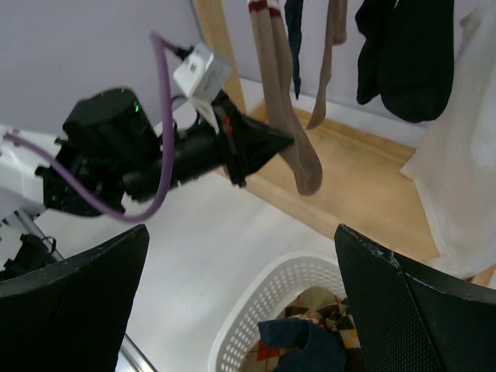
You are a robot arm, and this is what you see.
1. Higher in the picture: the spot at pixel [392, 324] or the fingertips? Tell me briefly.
In the picture, the fingertips appear higher than the spot at pixel [392, 324].
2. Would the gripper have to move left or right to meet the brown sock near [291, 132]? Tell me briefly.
My answer: right.
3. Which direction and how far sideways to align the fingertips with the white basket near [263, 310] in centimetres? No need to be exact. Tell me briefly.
3 cm right, roughly.
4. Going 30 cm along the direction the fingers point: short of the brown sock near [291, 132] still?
Nope.
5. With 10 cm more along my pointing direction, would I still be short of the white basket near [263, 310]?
Nope.
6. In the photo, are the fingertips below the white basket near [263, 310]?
Nope.
